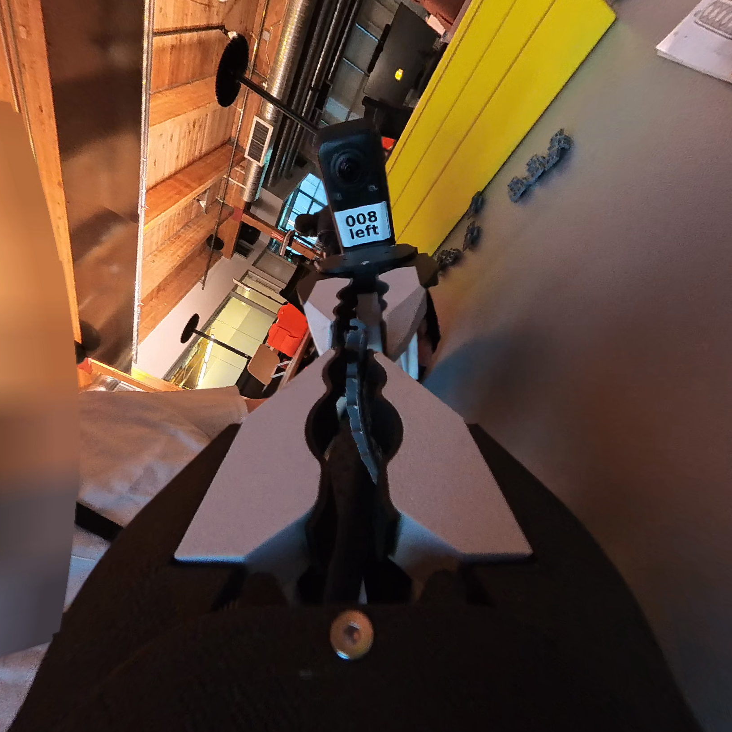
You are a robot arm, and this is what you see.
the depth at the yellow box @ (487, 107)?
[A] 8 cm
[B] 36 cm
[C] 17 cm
B
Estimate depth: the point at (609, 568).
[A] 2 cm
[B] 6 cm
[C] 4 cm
B
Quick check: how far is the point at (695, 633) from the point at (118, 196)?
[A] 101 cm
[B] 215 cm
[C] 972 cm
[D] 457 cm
D
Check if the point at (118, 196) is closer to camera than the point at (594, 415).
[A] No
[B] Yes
A
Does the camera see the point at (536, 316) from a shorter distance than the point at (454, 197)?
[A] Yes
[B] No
A
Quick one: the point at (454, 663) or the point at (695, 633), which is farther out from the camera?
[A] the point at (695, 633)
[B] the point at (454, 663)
A
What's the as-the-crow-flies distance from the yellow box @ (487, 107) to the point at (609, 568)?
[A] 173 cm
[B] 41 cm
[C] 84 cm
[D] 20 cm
B
